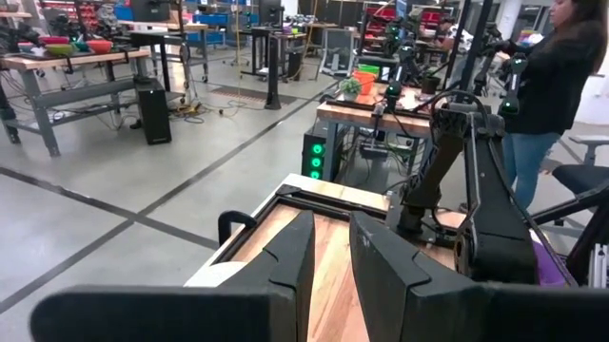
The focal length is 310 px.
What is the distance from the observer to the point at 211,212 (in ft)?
7.581

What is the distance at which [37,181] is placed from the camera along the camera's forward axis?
2542 mm

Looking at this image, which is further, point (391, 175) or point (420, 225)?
point (391, 175)

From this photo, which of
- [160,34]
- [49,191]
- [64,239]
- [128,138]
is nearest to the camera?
[64,239]

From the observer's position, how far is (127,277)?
5.615 ft

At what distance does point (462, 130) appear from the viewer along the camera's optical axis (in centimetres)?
45.9

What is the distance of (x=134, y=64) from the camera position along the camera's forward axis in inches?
141.11

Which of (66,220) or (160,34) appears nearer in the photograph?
(66,220)

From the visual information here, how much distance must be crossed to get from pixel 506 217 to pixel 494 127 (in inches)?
5.44

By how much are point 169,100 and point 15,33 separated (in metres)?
1.637

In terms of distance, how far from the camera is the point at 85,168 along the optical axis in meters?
2.791

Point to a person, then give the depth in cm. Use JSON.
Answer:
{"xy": [551, 85], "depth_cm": 146.6}

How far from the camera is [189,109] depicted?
13.981 ft

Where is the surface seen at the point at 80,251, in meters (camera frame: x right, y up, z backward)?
(-1.389, -0.480, -1.873)

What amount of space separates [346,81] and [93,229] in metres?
1.961

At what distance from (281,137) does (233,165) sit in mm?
920

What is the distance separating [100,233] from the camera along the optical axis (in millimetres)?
2033

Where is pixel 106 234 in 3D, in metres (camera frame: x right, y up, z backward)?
(-1.330, -0.404, -2.027)
